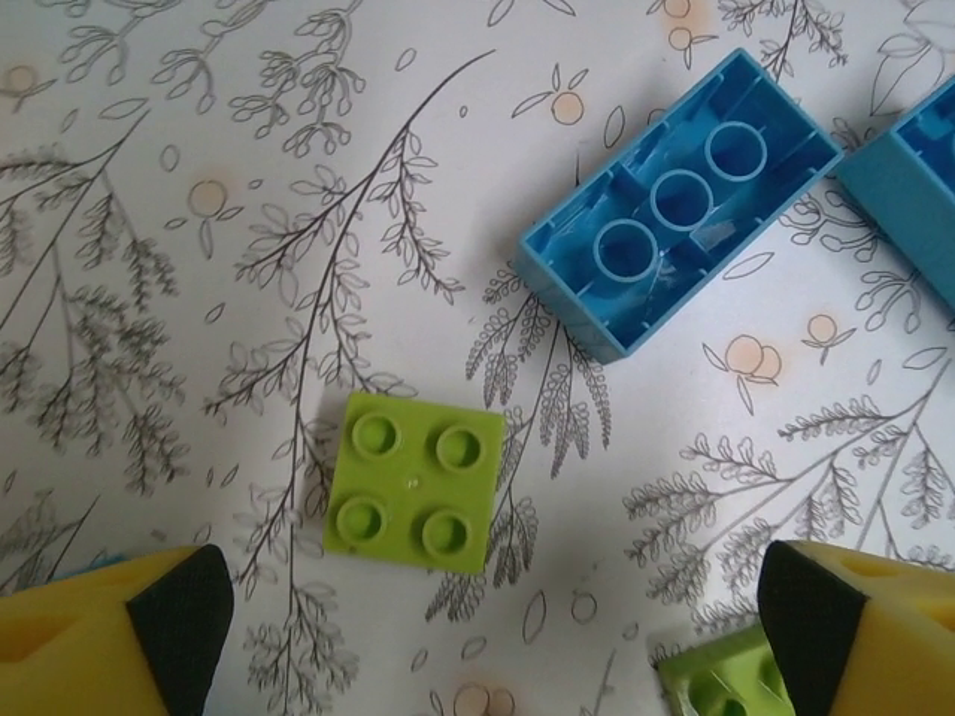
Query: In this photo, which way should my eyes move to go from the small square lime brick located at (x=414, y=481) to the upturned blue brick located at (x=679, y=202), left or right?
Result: right
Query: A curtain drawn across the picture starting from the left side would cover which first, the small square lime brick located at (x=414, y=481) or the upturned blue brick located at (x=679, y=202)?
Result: the small square lime brick
